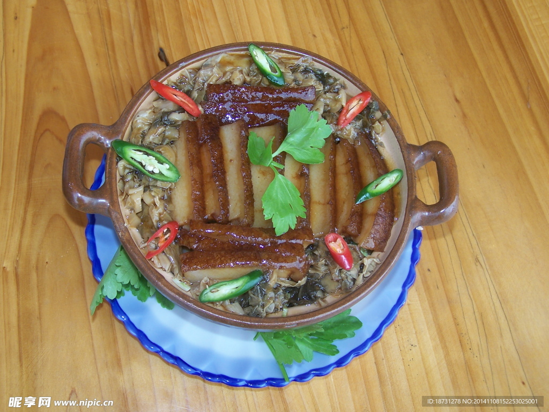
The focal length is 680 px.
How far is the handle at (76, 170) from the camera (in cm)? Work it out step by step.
Edges: (92, 123), (85, 212)
Physical span ≈ 5.9 cm
Span in pixels = √((92 − 85)² + (212 − 123)²) = 89 px
Distance = focal length × physical span ÷ span in pixels = 680 × 5.9 ÷ 89 = 45.1 cm
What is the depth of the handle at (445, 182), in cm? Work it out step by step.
Edges: (431, 140), (436, 225)
Physical span ≈ 5.9 cm
Span in pixels = √((436 − 431)² + (225 − 140)²) = 85 px
Distance = focal length × physical span ÷ span in pixels = 680 × 5.9 ÷ 85 = 47.2 cm
